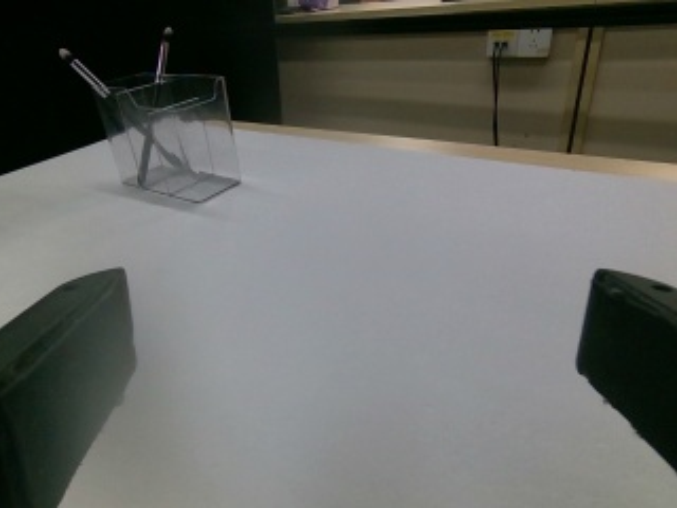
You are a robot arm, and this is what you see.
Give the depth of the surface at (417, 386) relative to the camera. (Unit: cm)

About 21.1 cm

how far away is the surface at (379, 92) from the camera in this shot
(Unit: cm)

About 161.7 cm

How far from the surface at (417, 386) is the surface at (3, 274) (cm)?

About 31.1 cm

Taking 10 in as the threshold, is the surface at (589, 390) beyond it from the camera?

No

